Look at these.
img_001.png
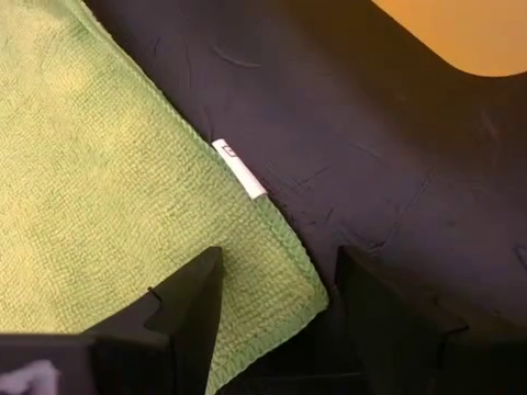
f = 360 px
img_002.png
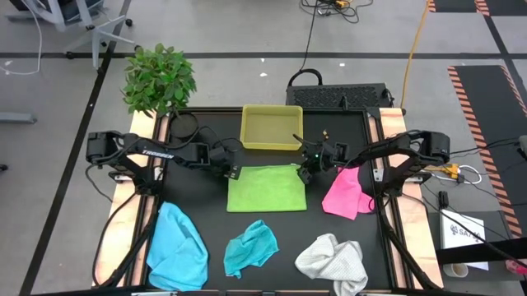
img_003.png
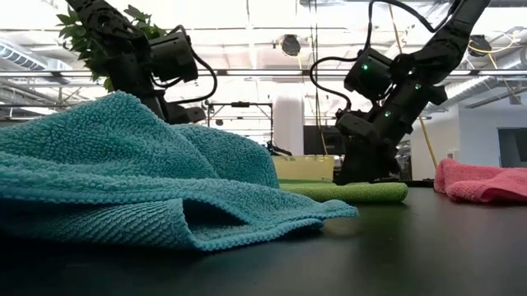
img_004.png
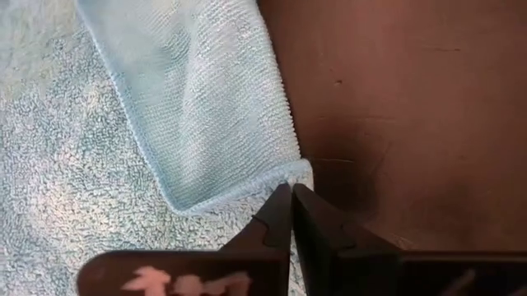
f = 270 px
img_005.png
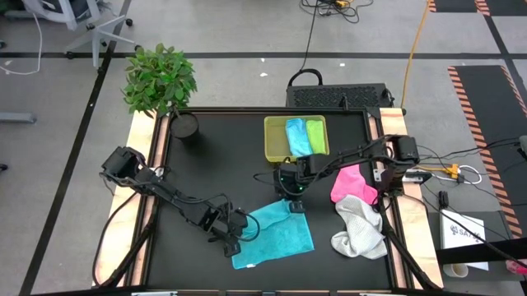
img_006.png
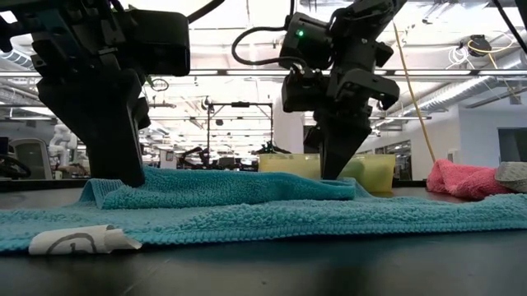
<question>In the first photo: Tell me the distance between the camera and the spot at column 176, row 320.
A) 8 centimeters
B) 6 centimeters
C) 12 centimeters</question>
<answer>B</answer>
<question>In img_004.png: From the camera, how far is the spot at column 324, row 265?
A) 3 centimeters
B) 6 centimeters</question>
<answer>B</answer>
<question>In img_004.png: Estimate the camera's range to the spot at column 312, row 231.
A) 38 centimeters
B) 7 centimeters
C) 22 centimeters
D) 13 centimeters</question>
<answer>B</answer>
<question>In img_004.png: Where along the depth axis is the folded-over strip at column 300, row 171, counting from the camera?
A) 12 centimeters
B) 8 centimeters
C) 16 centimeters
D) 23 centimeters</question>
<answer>A</answer>
